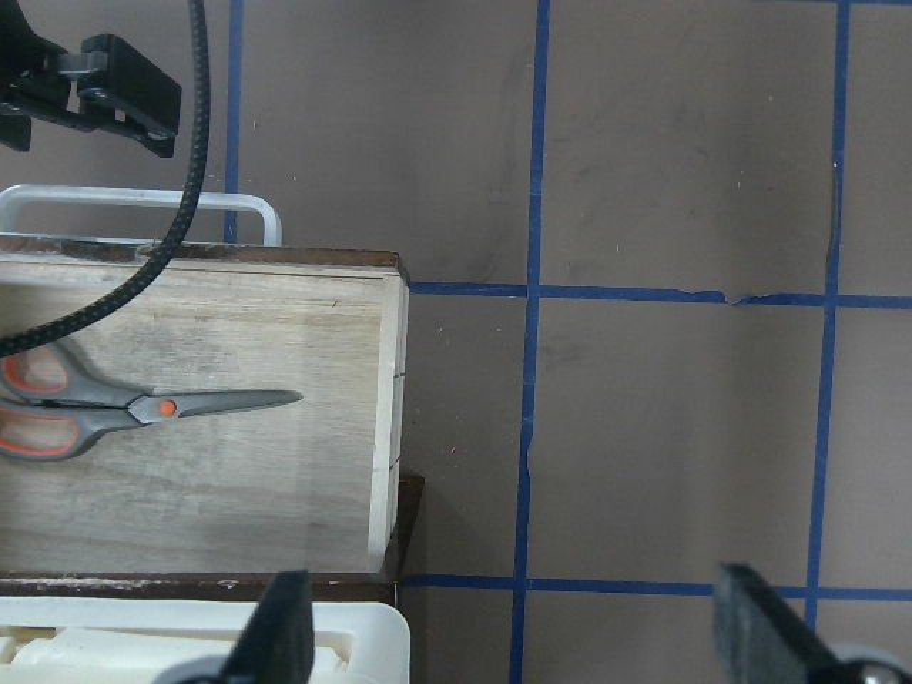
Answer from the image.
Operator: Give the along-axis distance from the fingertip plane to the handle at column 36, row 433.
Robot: 24.3 cm along the approach axis.
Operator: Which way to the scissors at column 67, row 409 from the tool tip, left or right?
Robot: Left, as far as I can tell.
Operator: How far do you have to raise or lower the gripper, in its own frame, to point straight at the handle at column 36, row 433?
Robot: It's 2.4 cm down.
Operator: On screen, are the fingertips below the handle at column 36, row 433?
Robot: Yes.
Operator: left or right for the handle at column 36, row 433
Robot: Pretty sure it's left.
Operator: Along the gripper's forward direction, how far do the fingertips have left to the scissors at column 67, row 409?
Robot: About 24.1 cm along the axis.
